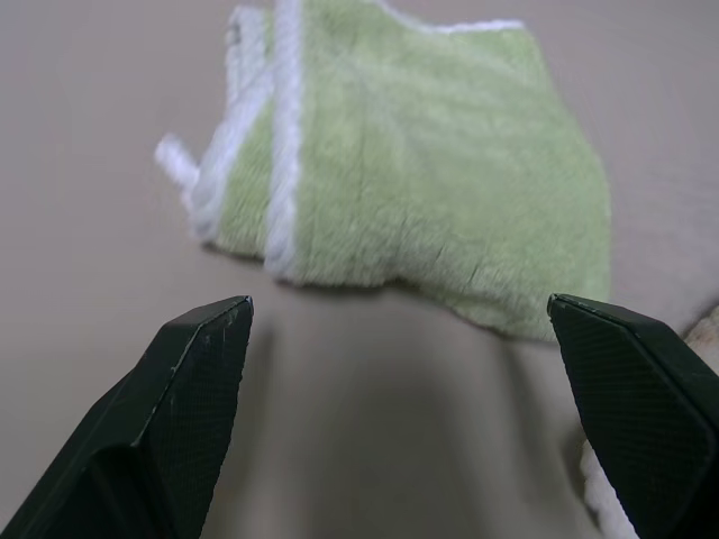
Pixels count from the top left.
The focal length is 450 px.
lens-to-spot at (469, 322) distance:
6in
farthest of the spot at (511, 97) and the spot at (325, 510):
the spot at (511, 97)
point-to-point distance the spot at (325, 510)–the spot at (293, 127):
4in
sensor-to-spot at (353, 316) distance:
5in
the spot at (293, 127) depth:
5in
